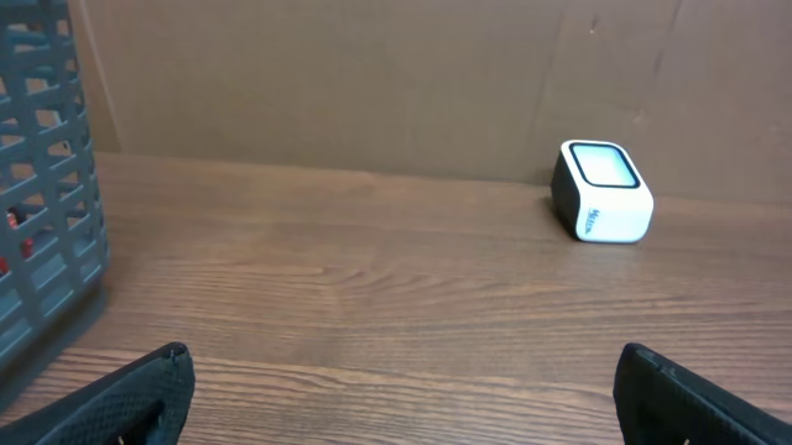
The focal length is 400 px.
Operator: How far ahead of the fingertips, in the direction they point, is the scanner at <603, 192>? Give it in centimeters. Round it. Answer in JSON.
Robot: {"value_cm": 36}
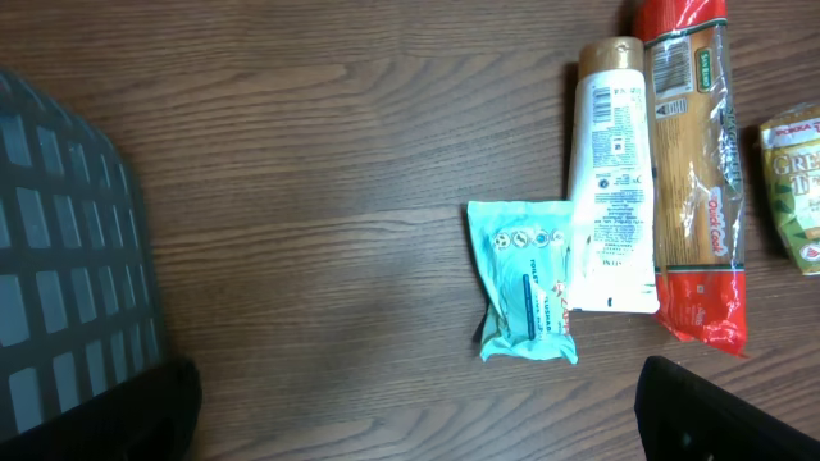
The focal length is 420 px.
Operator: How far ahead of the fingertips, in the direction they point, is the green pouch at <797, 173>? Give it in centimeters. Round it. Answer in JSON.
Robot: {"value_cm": 26}
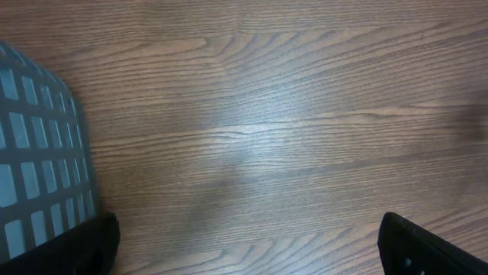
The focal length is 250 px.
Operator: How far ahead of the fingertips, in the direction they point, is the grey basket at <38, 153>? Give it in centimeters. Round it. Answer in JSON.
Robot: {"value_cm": 10}
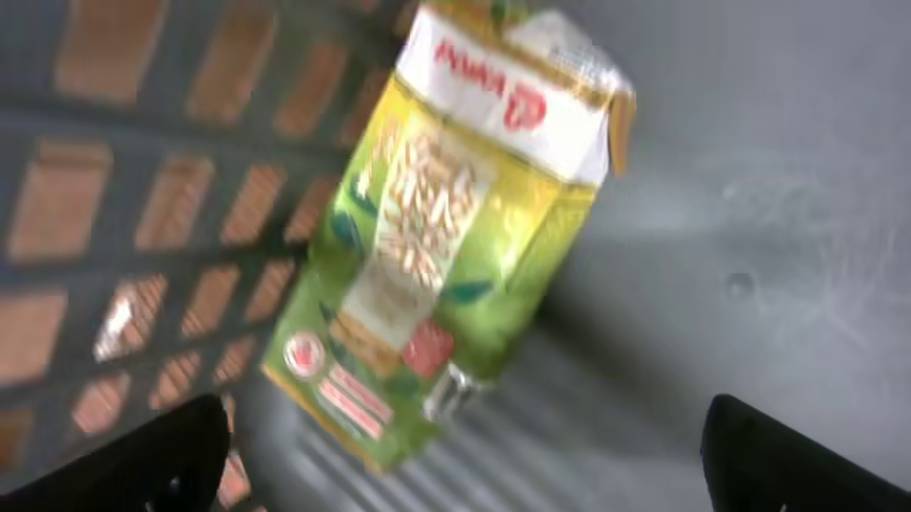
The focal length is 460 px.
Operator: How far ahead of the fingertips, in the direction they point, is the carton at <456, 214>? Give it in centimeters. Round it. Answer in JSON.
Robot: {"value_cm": 4}
